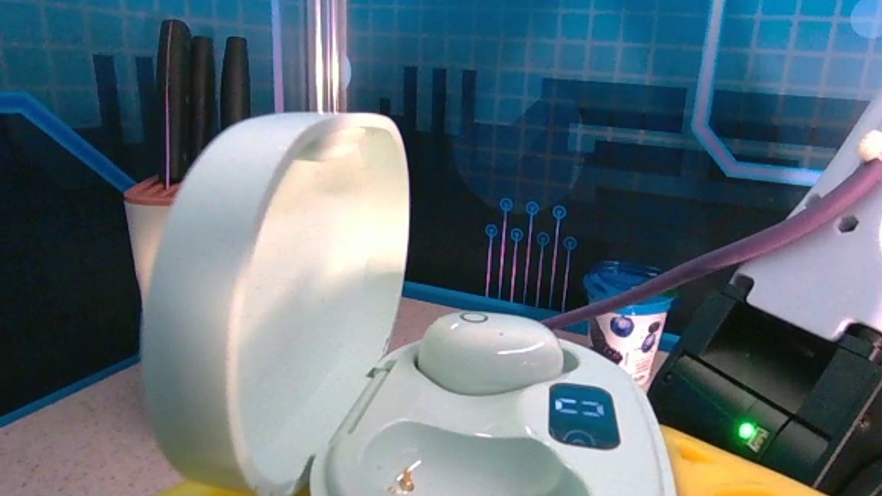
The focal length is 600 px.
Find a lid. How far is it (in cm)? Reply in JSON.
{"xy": [269, 312], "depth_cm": 7.1}
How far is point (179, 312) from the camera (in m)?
0.050
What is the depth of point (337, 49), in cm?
81.5
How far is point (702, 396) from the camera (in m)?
0.196
